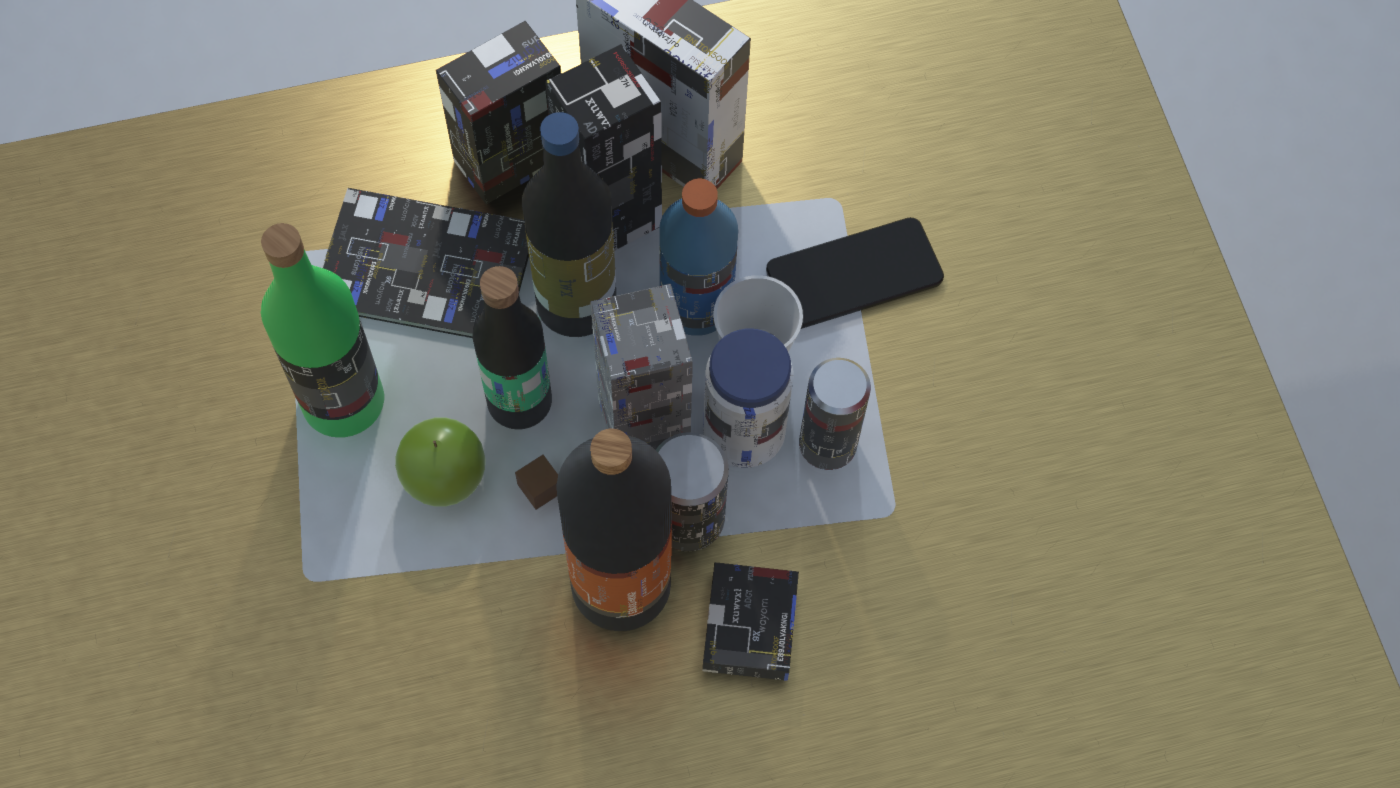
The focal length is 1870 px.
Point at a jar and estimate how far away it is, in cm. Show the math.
Pixel: (748, 396)
Endpoints: (705, 392), (789, 404)
Apparent span = √((789 - 705)² + (404 - 392)²) = 85 px
True span ≈ 7.2 cm
Distance from the camera = focal length · true span / apparent span = 1870 · 7.2 / 85 = 158.4 cm
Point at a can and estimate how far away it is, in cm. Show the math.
Pixel: (834, 413)
Endpoints: (804, 408), (863, 419)
Apparent span = √((863 - 804)² + (419 - 408)²) = 60 px
True span ≈ 5.1 cm
Distance from the camera = focal length · true span / apparent span = 1870 · 5.1 / 60 = 158.9 cm
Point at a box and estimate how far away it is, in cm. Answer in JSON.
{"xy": [498, 109], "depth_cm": 167.9}
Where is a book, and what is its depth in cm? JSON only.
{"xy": [421, 259], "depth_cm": 176.4}
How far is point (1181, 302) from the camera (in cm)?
177.2
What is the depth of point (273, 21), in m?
2.713
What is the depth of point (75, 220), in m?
1.790
